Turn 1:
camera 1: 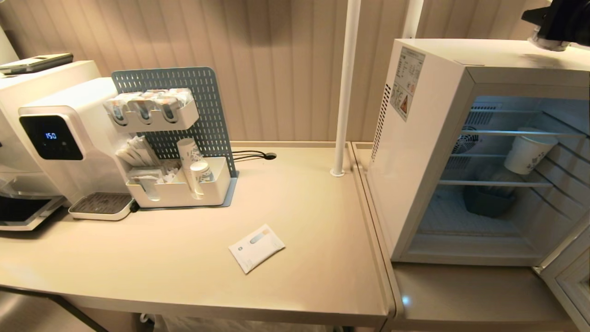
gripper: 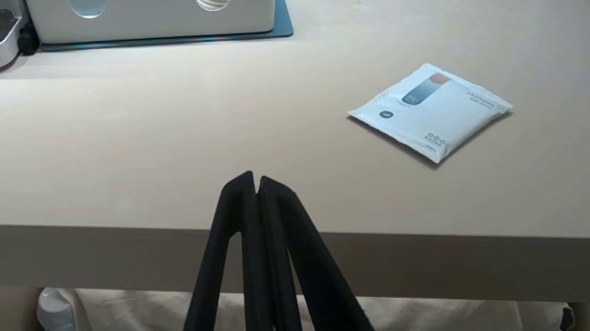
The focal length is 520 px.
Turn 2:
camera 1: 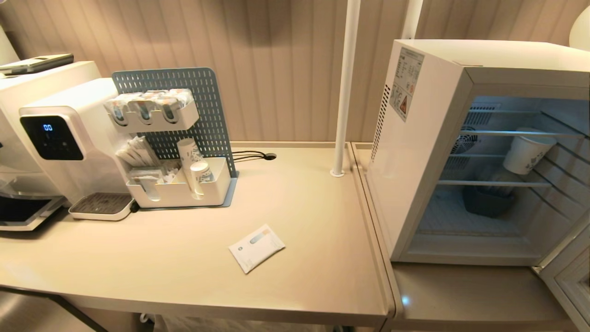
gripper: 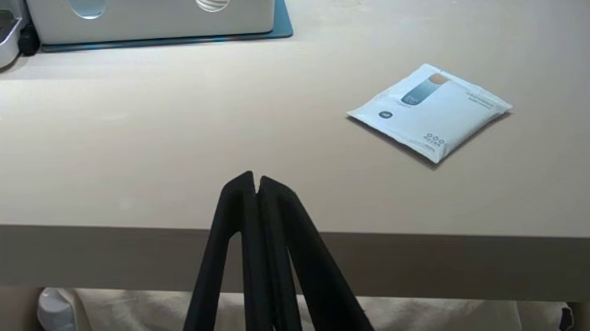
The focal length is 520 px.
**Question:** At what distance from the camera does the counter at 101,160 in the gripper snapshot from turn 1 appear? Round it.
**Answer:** 45 cm

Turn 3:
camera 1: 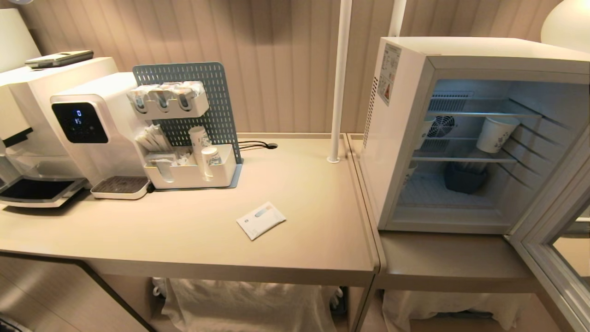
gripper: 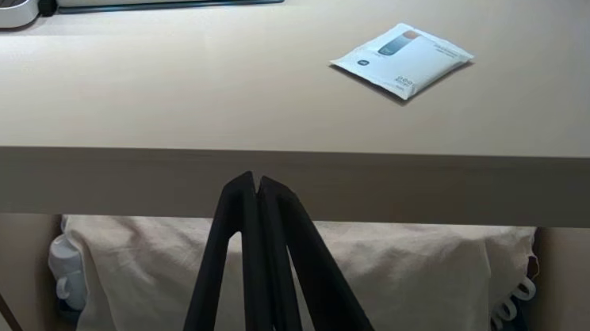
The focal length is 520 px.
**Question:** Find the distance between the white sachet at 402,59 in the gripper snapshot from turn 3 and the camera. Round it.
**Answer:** 60 cm

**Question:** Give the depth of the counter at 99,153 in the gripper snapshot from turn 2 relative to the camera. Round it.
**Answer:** 46 cm

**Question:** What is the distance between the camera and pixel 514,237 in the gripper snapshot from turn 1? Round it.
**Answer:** 42 cm

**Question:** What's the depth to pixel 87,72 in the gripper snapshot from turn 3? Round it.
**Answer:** 56 cm

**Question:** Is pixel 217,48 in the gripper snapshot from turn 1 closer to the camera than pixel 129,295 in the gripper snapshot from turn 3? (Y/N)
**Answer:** Y

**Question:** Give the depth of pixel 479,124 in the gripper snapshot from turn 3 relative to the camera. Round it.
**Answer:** 53 cm

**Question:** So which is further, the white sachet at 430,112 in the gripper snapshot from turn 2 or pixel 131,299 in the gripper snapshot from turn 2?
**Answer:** pixel 131,299 in the gripper snapshot from turn 2

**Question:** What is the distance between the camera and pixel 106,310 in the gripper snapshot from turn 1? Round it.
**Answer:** 70 cm

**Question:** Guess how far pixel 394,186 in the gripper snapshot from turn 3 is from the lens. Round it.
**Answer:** 52 cm

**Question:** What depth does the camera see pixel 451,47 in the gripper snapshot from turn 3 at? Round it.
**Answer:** 62 cm

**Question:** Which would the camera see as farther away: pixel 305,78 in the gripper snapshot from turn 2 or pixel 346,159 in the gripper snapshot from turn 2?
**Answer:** pixel 305,78 in the gripper snapshot from turn 2

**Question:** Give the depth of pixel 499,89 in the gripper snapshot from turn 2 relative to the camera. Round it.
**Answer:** 57 cm

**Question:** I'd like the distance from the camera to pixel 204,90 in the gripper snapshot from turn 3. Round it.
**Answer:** 55 cm

